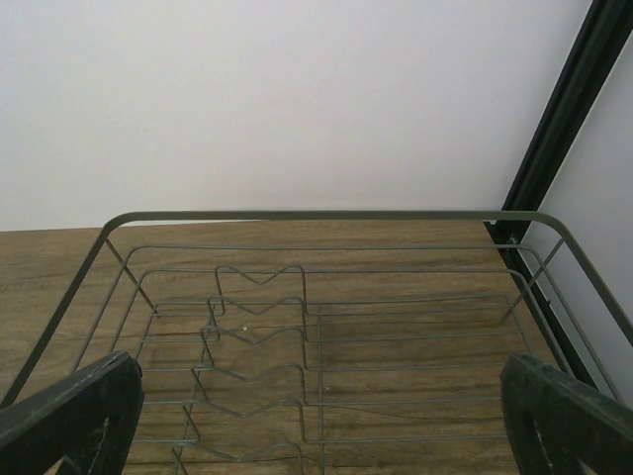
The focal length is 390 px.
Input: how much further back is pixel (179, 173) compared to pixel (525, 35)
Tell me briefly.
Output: By about 9.2 cm.
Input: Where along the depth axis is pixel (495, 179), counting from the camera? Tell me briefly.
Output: Roughly 49.2 cm from the viewpoint.
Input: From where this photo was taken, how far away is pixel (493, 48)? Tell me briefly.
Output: 37.7 cm, roughly.
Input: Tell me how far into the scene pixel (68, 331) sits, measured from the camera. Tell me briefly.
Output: 39.6 cm.
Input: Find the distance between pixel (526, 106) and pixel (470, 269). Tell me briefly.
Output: approx 19.1 cm
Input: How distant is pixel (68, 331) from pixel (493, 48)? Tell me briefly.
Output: Just about 51.6 cm.
